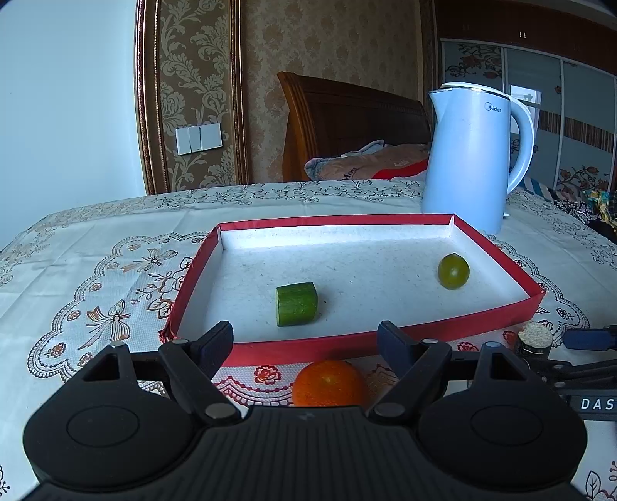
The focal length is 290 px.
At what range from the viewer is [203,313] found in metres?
0.24

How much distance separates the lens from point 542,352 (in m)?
0.15

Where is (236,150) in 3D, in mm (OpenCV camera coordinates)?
(-256, -397, 1014)

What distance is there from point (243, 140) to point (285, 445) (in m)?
1.11

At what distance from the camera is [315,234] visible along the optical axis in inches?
13.73

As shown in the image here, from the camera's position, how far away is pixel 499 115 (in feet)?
1.03

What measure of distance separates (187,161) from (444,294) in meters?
0.89

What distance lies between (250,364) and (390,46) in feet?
7.68

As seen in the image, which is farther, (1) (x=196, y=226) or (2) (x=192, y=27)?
(2) (x=192, y=27)

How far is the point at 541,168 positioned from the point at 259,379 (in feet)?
12.16

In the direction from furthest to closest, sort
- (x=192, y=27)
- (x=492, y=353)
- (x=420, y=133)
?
1. (x=420, y=133)
2. (x=192, y=27)
3. (x=492, y=353)

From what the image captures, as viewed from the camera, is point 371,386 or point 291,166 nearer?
point 371,386

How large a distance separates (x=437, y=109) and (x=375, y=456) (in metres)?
0.46

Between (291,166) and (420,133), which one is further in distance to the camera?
(420,133)

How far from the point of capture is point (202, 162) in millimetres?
921

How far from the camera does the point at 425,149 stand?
5.696ft

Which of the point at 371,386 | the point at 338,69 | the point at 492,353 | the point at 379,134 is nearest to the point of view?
the point at 492,353

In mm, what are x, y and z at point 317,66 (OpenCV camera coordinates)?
(63, -964, 1236)

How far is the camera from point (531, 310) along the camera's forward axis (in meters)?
0.21

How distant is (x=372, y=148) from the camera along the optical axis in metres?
1.48

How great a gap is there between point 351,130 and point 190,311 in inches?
55.38

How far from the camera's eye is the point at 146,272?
303mm

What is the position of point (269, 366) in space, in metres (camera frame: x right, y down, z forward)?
(-0.025, 0.078, 0.194)
